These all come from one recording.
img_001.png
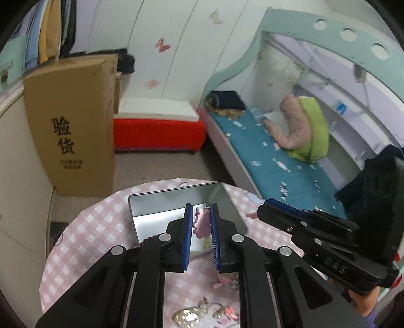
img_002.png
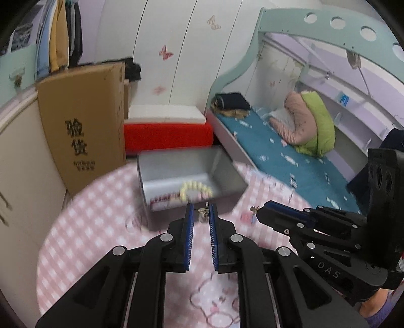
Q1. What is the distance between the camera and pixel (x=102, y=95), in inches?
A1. As far as I can tell, pixel (x=102, y=95) is 20.8 inches from the camera.

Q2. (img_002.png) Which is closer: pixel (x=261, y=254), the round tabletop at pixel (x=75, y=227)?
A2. Of the round tabletop at pixel (x=75, y=227) and pixel (x=261, y=254), the one nearer the lens is pixel (x=261, y=254).

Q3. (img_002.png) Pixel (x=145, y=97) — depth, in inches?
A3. From the lens, pixel (x=145, y=97) is about 50.1 inches away.

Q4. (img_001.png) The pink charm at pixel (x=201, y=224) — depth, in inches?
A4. The picture puts the pink charm at pixel (x=201, y=224) at a depth of 5.1 inches.

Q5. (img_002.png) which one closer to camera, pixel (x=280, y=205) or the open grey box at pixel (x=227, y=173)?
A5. Comparing pixel (x=280, y=205) and the open grey box at pixel (x=227, y=173), the smaller distance from the camera belongs to pixel (x=280, y=205).

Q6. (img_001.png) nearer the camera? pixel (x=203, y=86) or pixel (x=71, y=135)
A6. Of pixel (x=71, y=135) and pixel (x=203, y=86), the one nearer the lens is pixel (x=71, y=135).

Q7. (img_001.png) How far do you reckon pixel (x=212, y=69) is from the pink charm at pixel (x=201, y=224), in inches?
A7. The direct distance between pixel (x=212, y=69) and the pink charm at pixel (x=201, y=224) works out to 58.2 inches.

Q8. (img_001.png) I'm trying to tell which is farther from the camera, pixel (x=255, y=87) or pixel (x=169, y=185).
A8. Comparing pixel (x=169, y=185) and pixel (x=255, y=87), the more distant object is pixel (x=255, y=87).

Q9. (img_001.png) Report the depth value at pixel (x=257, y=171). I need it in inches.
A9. The distance between the lens and pixel (x=257, y=171) is 36.6 inches.

